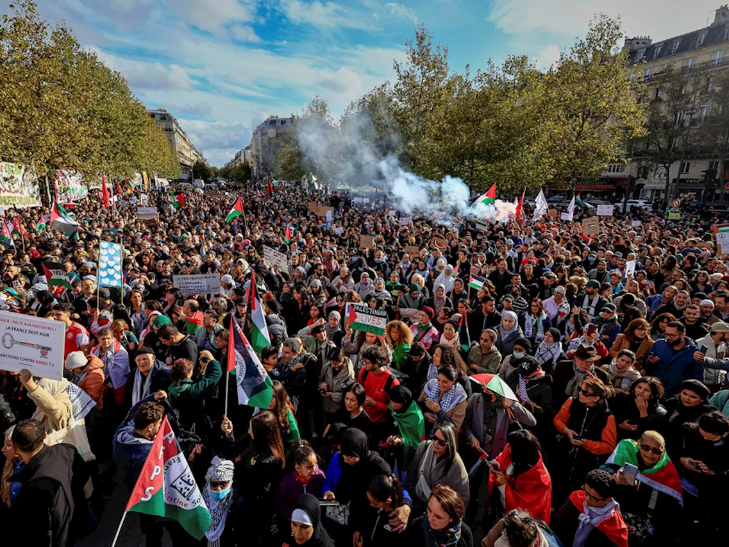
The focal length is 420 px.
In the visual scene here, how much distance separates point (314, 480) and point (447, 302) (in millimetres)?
5481

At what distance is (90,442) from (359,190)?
4539 centimetres

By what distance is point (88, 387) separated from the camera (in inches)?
184

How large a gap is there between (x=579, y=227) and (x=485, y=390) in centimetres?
1530

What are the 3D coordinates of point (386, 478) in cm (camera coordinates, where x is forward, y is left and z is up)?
(311, -16, -151)

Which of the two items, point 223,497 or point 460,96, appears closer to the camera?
point 223,497

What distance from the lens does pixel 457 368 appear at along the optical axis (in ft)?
15.8

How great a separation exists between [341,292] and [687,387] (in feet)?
19.7

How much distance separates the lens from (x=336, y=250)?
502 inches

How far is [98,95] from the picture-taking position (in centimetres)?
2895

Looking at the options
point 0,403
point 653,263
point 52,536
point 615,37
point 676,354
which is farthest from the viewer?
point 615,37

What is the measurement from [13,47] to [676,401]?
954 inches

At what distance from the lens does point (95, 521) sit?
3838 millimetres

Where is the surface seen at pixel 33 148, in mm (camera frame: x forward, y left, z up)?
(17902, 14503, 5483)

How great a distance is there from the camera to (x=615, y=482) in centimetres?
320

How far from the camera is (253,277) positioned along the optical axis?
5139 millimetres

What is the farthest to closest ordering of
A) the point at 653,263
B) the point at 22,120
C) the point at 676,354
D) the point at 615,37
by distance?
the point at 615,37, the point at 22,120, the point at 653,263, the point at 676,354

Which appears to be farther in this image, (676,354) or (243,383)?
(676,354)

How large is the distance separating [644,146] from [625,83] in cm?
2258

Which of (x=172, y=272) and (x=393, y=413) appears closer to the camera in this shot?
(x=393, y=413)

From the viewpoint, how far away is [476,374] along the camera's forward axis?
17.1 feet

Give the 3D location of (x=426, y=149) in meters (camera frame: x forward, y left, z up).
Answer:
(26.48, -3.85, 7.76)

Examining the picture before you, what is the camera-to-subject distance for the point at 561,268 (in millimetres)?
8854
